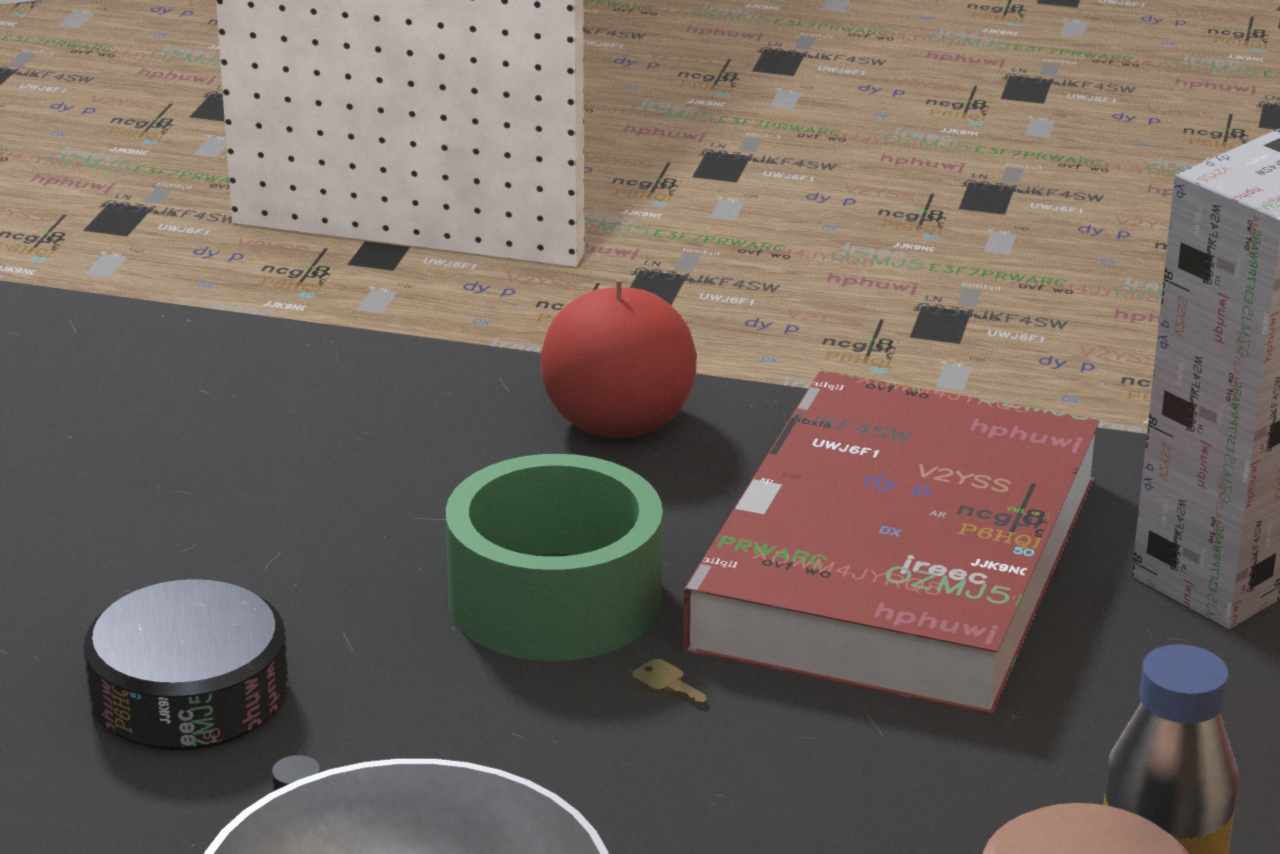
farther from viewpoint the book at (894, 541) vs the bottle at (1178, 751):
book
the can at (186, 664) est. width (meters):
0.08
depth at the key at (665, 681) (meters):
1.29
